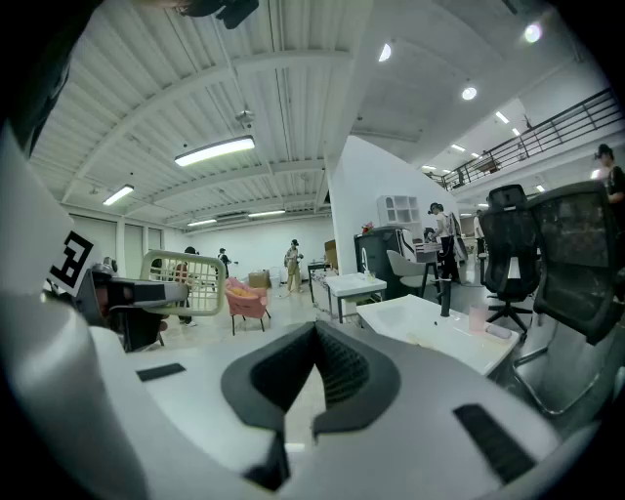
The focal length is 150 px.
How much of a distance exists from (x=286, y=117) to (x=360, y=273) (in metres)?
2.261

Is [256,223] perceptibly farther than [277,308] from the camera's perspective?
Yes

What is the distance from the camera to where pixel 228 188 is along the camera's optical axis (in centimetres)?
312.1

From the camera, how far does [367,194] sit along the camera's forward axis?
3087 millimetres

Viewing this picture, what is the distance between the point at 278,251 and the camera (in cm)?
490.0

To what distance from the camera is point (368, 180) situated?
309.6 centimetres

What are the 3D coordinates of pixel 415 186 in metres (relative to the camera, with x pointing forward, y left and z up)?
(3.242, -2.559, 1.667)

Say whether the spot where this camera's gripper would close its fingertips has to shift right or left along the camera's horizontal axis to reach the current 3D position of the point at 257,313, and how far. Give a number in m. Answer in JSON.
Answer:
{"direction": "left", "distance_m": 0.904}

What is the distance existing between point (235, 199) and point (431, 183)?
560.8cm

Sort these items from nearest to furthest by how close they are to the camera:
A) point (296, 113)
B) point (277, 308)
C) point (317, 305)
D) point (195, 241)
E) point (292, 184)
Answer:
point (296, 113)
point (317, 305)
point (277, 308)
point (292, 184)
point (195, 241)

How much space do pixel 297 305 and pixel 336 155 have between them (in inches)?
120.09

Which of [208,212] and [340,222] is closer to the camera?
[340,222]

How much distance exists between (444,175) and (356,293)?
23.839 feet

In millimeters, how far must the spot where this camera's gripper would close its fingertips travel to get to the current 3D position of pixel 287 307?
3286

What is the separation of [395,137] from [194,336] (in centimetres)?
897.3

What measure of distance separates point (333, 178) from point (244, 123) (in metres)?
1.489

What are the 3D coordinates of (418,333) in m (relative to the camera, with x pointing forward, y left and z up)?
(0.493, -0.421, -0.347)

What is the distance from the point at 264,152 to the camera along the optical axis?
205.8 centimetres

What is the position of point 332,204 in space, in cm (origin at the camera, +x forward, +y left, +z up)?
(222.4, -24.1, 70.7)

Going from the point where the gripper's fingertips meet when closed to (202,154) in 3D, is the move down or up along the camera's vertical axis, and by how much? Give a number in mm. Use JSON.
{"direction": "up", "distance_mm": 1290}

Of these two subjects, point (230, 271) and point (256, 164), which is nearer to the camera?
point (256, 164)

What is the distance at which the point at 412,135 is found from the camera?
4747mm

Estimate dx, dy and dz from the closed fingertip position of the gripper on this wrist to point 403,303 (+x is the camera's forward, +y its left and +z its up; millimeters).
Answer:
(703, -545, -277)

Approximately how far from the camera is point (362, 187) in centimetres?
307.0

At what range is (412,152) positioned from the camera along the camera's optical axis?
512.1cm

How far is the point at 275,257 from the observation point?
192.25 inches

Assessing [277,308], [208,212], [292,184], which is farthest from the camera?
[208,212]
